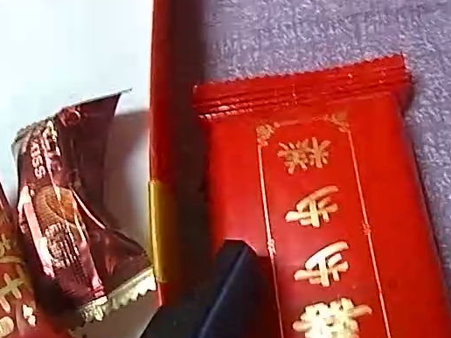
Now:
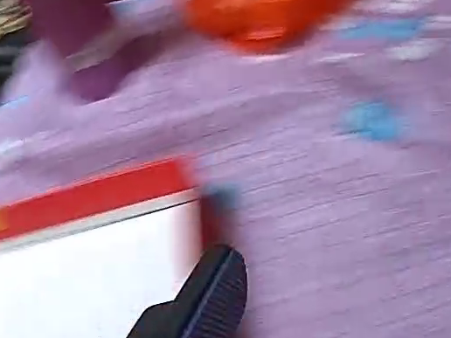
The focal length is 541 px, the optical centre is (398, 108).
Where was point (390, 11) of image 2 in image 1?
out of view
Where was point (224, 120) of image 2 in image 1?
out of view
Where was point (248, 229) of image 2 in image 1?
out of view
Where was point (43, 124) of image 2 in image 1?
out of view
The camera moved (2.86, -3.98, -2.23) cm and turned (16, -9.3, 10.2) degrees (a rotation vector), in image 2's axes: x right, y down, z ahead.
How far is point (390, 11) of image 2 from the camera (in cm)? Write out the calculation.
In image 1: out of view, so can't triangulate
Depth by eye ~ 31.6 cm
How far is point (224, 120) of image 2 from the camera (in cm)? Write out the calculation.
In image 1: out of view, so can't triangulate
Depth by eye ~ 26.1 cm
